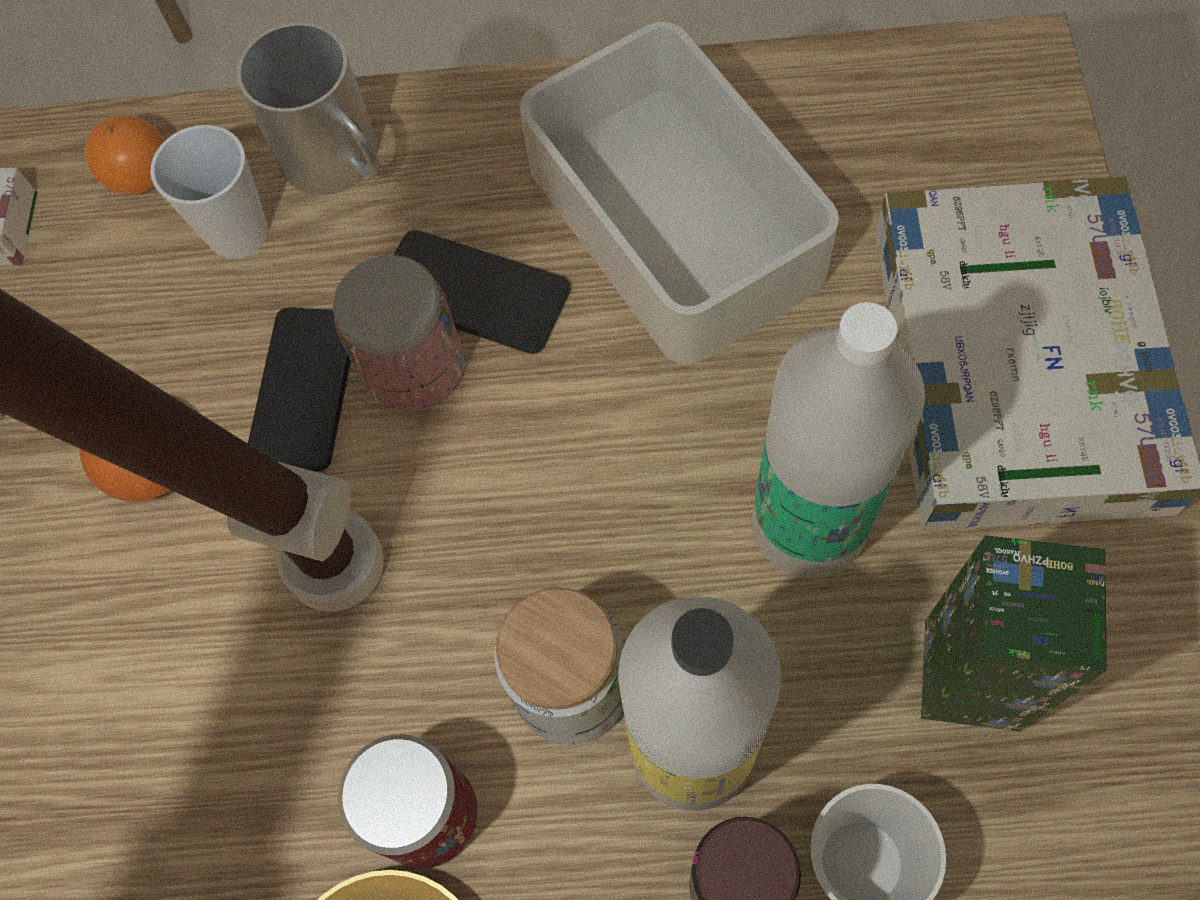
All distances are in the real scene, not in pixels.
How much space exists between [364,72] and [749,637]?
1526 millimetres

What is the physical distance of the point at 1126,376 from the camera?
91.9 centimetres

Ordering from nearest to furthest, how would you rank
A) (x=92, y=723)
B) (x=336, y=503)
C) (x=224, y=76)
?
(x=336, y=503) → (x=92, y=723) → (x=224, y=76)

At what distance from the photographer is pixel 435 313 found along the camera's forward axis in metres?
0.916

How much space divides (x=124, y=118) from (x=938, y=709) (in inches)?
32.06

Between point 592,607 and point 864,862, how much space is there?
262mm

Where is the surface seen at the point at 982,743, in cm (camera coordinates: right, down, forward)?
(27.0, 20.7, 87.9)

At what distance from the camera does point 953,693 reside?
0.804 m

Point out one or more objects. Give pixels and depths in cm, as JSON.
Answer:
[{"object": "mug", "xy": [316, 128], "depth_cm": 101.0}, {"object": "can", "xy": [407, 802], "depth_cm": 77.6}]

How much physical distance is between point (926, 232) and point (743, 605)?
32.7cm

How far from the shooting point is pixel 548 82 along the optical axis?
3.353ft

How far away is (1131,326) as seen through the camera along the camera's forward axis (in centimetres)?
93.5

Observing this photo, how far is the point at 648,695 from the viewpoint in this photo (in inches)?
25.53

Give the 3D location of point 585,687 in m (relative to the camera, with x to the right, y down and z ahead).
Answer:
(-0.009, 0.149, 0.780)

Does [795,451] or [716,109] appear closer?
[795,451]

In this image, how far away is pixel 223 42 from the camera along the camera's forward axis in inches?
77.92

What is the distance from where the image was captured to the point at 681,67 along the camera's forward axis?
1.064 m
